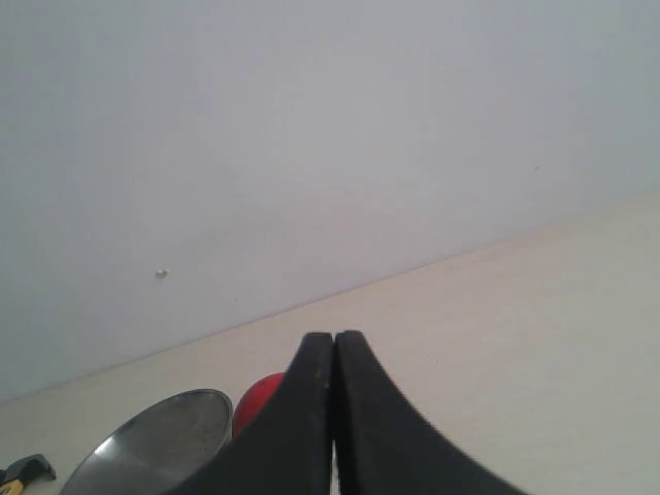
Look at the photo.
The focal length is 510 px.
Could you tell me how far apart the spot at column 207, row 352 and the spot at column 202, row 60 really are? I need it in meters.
0.418 meters
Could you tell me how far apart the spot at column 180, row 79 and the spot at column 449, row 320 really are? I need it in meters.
0.444 meters
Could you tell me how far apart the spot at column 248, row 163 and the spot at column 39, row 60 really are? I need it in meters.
0.290 meters
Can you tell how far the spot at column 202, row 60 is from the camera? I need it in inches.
25.1 inches
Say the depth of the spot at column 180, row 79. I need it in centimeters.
65.1 centimeters
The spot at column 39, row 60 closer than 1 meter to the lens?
yes
